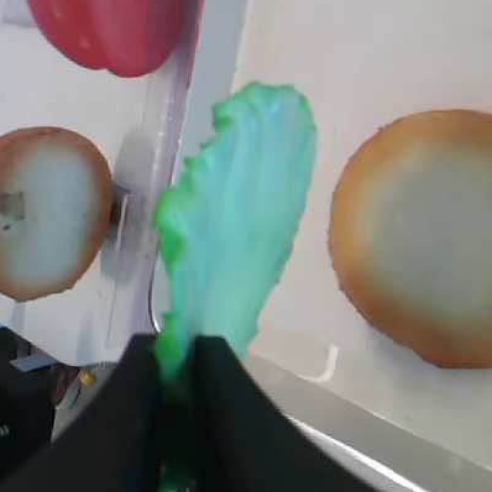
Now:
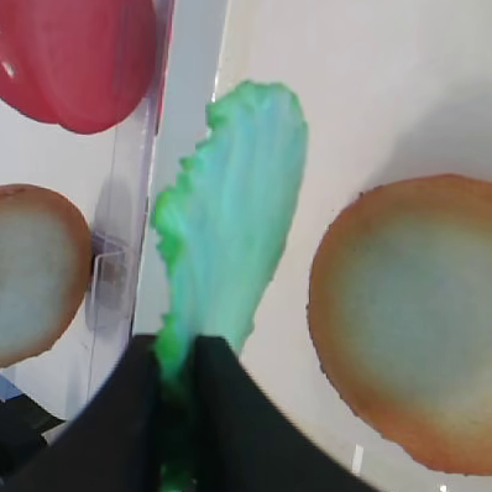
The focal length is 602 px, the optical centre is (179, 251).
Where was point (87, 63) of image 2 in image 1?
[132, 9]
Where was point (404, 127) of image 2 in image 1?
[420, 72]
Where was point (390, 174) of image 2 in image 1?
[405, 115]
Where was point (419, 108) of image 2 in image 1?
[433, 55]
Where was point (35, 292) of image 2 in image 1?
[63, 230]
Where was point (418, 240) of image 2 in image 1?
[432, 165]
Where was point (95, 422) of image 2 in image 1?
on the gripper
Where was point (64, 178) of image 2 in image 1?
[86, 132]
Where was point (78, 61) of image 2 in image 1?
[126, 5]
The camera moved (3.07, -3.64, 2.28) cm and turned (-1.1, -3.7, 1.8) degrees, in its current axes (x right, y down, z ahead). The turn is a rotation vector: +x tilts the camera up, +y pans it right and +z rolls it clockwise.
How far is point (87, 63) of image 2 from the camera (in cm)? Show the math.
Same point in image 1: (132, 9)
Lens distortion: small
Without the rotation = (132, 9) rotated by (1.1, 3.7, -1.8) degrees = (163, -3)
Parallax in x = 163 - 87 = 76 px
Pixels from centre = 163 - 179 = -16 px
Depth = (focal length × move right - pixels from centre × move ahead) / parallax = (602 × 3.07 - (-16) × 2.28) / 76 = (1848.14 - (-36.48)) / 76 = 1884.62 / 76 = 24.8 cm
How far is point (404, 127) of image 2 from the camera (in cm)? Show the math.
Same point in image 1: (420, 72)
Lens distortion: small
Without the rotation = (420, 72) rotated by (1.1, 3.7, -1.8) degrees = (462, 46)
Parallax in y = 46 - 127 = -81 px
Pixels from centre = 46 - 251 = -205 px
Depth = (focal length × move down - pixels from centre × move ahead) / parallax = (602 × (-3.64) - (-205) × 2.28) / (-81) = (-2191.28 - (-467.4)) / (-81) = -1723.88 / (-81) = 21.3 cm
